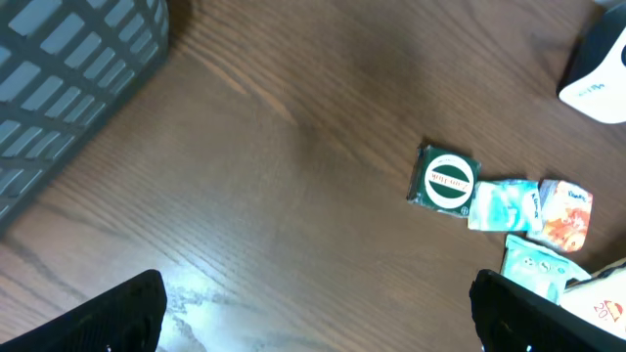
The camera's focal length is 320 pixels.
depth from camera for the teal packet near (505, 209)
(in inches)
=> 13.1 in
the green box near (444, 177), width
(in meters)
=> 0.064 m
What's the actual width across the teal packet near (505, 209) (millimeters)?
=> 53 mm
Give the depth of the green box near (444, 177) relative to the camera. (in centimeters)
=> 33.0 cm
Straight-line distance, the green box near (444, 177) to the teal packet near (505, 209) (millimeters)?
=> 74 mm
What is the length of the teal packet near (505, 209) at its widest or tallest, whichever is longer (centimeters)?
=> 7.7 cm
